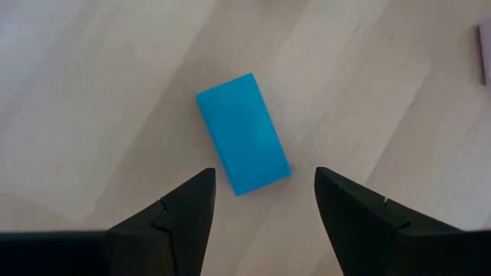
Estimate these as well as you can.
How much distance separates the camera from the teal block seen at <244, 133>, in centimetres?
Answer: 14.0 cm.
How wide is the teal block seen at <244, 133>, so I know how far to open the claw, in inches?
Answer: 1.4 in.
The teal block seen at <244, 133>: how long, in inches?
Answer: 2.5 in.
